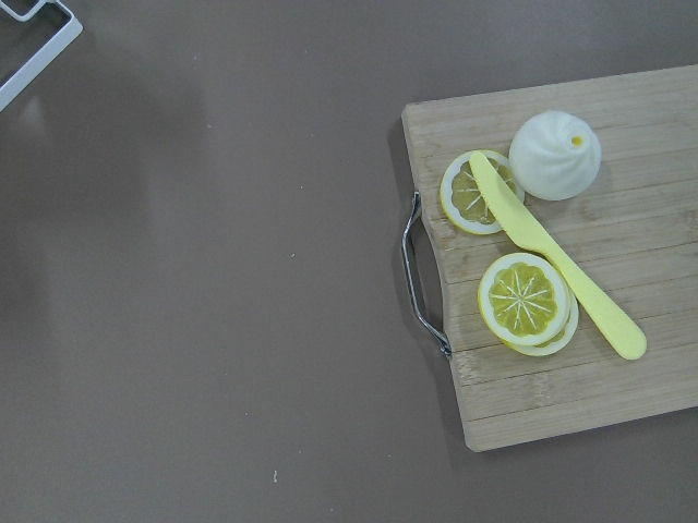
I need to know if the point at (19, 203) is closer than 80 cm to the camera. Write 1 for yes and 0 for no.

1

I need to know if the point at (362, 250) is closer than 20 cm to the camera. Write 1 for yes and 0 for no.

0

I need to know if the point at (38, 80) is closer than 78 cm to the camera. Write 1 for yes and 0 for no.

1

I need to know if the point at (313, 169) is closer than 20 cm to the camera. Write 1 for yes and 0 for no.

0

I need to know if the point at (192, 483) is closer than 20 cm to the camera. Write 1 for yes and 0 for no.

0

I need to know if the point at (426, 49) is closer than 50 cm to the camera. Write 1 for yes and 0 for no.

1

